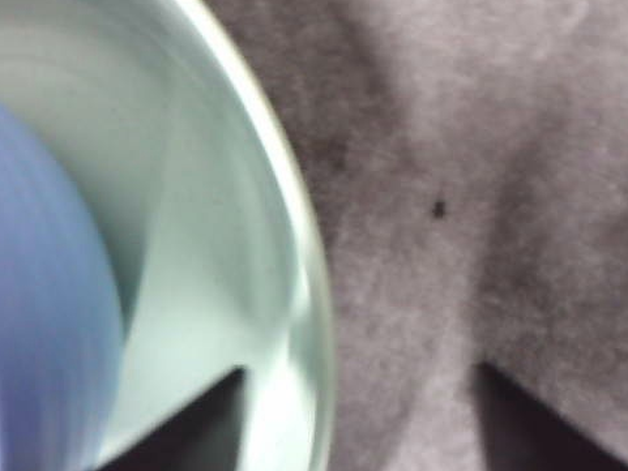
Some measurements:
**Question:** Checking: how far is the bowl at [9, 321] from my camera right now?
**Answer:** Roughly 0.09 meters

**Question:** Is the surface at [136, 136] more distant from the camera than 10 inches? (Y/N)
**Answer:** N

